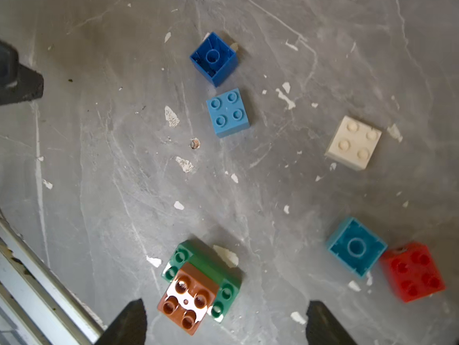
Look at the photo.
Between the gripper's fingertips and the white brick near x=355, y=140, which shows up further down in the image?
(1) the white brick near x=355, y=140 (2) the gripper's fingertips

2

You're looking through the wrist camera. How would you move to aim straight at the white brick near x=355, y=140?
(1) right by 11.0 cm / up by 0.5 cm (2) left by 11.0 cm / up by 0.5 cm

1

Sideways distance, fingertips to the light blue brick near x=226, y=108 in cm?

right by 0.4 cm

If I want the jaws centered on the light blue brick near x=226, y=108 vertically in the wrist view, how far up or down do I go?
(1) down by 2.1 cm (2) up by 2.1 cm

2

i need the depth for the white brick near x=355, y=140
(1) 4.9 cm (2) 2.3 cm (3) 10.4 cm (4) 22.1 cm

4

